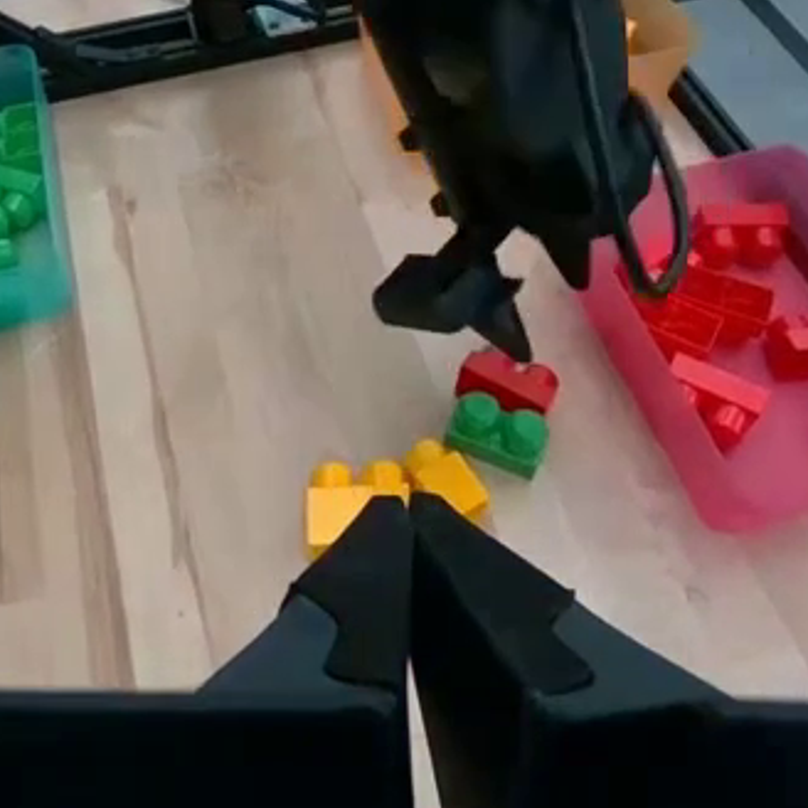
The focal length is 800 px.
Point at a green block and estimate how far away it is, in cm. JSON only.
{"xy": [493, 434], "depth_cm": 51.3}
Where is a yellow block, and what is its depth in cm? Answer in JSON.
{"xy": [439, 469], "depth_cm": 49.2}
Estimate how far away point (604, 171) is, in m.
0.33
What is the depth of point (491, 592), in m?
0.07
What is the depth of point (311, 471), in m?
0.53
